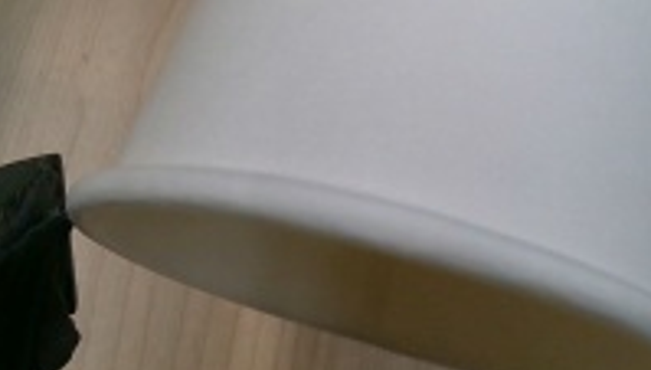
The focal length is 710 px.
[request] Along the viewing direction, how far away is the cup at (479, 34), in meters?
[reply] 0.057 m.
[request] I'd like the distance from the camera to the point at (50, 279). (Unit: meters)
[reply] 0.082 m.
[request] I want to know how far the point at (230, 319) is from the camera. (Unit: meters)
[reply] 0.180 m.
